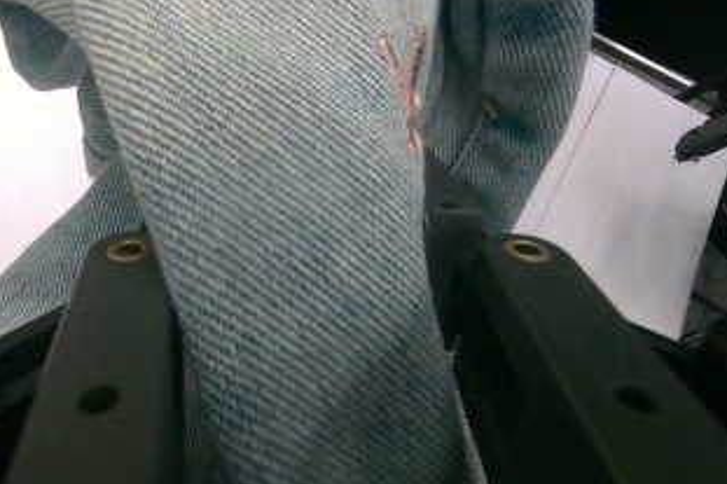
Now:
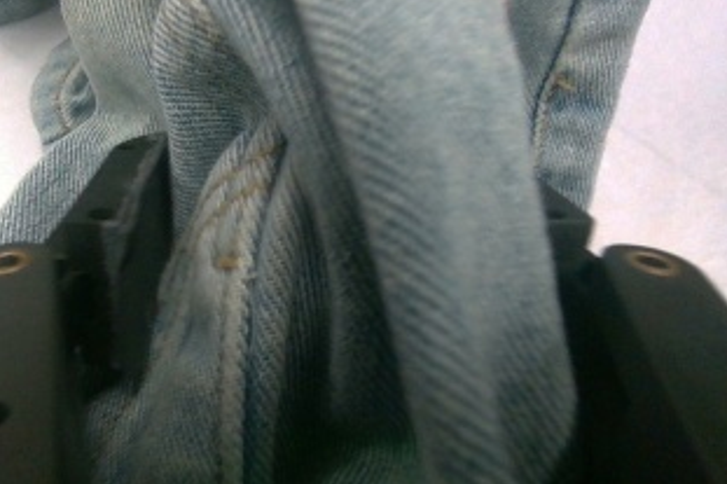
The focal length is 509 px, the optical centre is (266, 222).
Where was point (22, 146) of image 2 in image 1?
hidden
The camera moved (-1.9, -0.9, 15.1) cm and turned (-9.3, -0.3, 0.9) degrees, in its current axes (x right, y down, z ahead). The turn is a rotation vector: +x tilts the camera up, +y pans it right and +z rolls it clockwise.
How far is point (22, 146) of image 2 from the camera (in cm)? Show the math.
Match in image 1: hidden, so can't triangulate
Estimated depth ≈ 14.2 cm
